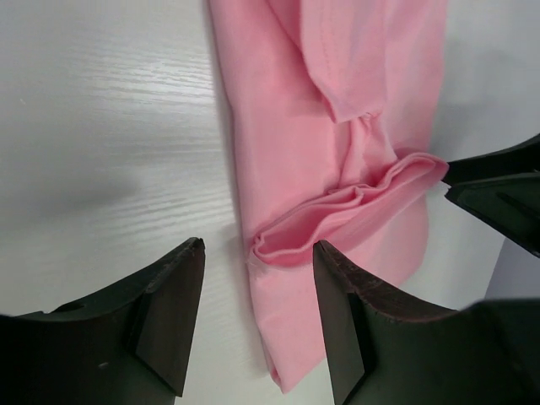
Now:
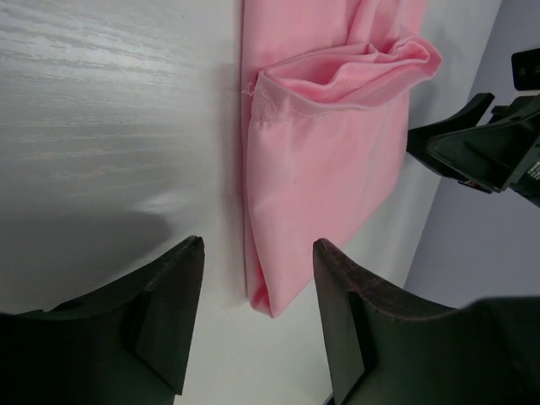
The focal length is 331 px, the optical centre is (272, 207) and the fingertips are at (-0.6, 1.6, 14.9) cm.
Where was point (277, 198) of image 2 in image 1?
[275, 315]
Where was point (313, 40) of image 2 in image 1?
[302, 198]
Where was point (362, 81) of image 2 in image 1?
[349, 218]
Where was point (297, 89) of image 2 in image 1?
[277, 259]
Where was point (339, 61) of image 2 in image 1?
[323, 212]
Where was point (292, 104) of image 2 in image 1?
[276, 265]
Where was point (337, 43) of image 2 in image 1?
[330, 186]
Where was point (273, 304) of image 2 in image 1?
[283, 384]
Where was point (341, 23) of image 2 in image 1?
[333, 169]
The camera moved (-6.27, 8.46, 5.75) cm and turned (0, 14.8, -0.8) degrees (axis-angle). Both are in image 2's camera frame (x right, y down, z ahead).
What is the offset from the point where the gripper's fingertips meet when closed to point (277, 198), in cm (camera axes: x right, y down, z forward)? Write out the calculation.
Same point in image 1: (275, 315)
Lens distortion: small
With the camera's turn undone = (275, 315) rotated by (0, -14.8, 0.8) degrees = (186, 318)
Shift in y = 318 - 198 = 120 px
Pixels from centre = 318 - 207 = 111 px
Depth = (focal length * move down - pixels from centre * move ahead) / shift = (331 * 8.46 - 111 * 5.75) / 120 = (2800.26 - 638.25) / 120 = 2162.01 / 120 = 18.0 cm
Right of the camera = (x - centre x) * depth / focal length = (277 - 272) * 18.0 / 331 = 0.3 cm
Down from the camera = (y - centre y) * depth / focal length = (198 - 207) * 18.0 / 331 = -0.5 cm
From the fingertips = (right, down, depth) - fingertips = (0.3, -0.5, 18.0) - (-0.6, 1.6, 14.9) = (0.9, -2.1, 3.1) cm
Would closing now pinch that exact spot? no
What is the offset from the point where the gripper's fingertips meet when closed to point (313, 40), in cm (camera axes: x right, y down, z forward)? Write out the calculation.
Same point in image 1: (302, 198)
Lens distortion: small
With the camera's turn undone = (302, 198) rotated by (0, -14.8, 0.8) degrees = (216, 198)
Shift in y = 198 - 40 = 158 px
Pixels from centre = 198 - 207 = -9 px
Depth = (focal length * move down - pixels from centre * move ahead) / shift = (331 * 8.46 - (-9) * 5.75) / 158 = (2800.26 - (-51.75)) / 158 = 2852.01 / 158 = 18.1 cm
Right of the camera = (x - centre x) * depth / focal length = (313 - 272) * 18.1 / 331 = 2.2 cm
Down from the camera = (y - centre y) * depth / focal length = (40 - 207) * 18.1 / 331 = -9.1 cm
From the fingertips = (right, down, depth) - fingertips = (2.2, -9.1, 18.1) - (-0.6, 1.6, 14.9) = (2.8, -10.7, 3.2) cm
Would closing now pinch that exact spot? no
